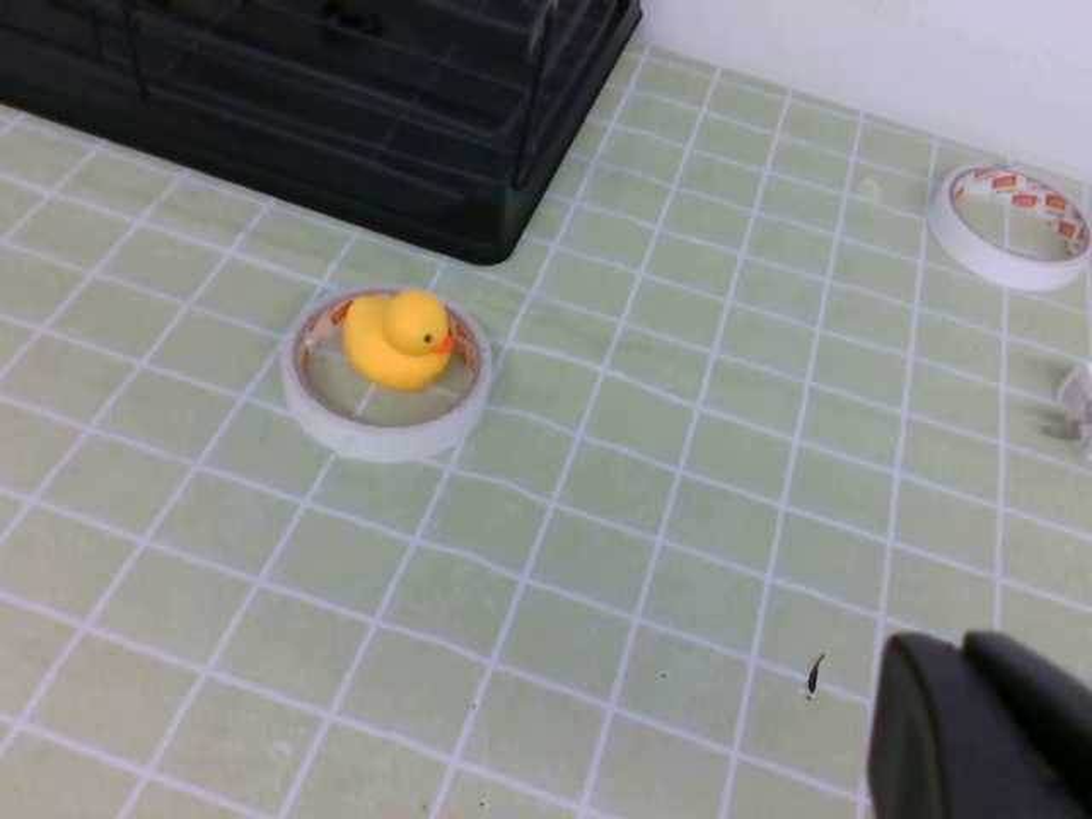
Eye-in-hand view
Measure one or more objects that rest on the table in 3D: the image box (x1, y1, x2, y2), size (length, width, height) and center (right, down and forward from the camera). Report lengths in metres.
1. white tape roll: [280, 285, 493, 462], [0.090, 0.082, 0.018], [-0.070, -0.013, 0.459] m

